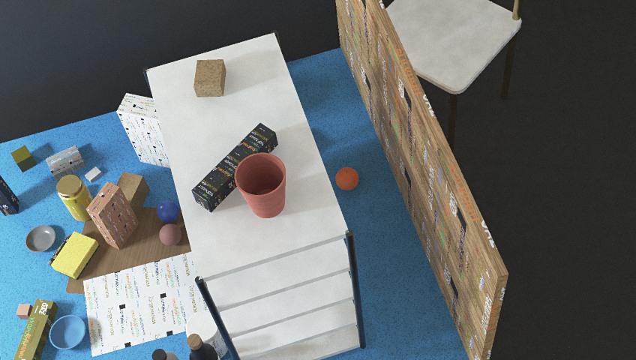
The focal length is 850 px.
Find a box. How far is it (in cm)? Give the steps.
Position in the image: (227, 166)
Opposite edges: (199, 203), (271, 130)
Apparent span = sqrt((271 - 199)^2 + (203 - 130)^2) = 103 px
Actual span: about 19.6 cm
Distance = focal length * actual span / apparent span = 850 * 19.6 / 103 = 161.7 cm
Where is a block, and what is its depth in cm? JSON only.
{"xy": [93, 175], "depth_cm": 231.6}
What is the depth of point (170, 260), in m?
2.167
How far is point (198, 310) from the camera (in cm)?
208.5
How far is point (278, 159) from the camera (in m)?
1.511
